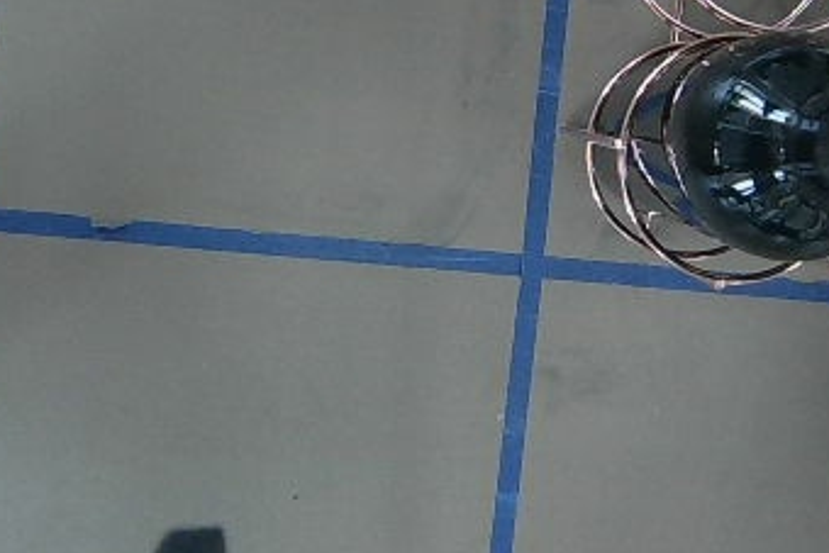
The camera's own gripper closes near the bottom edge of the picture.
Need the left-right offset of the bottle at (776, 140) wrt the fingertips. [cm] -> 7.3 centimetres to the right
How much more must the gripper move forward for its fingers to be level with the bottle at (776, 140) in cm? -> 17.3 centimetres
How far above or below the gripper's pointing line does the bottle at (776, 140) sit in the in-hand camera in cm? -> 3.6 centimetres up
